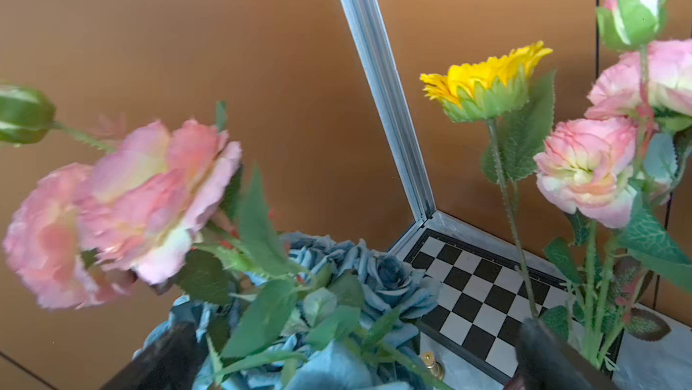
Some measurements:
| the leafy green stem near (492, 121) left-right offset (inches; count right as positive) | 3.8 |
| tool tip to the leafy green stem near (492, 121) along axis (inches) | 6.5 |
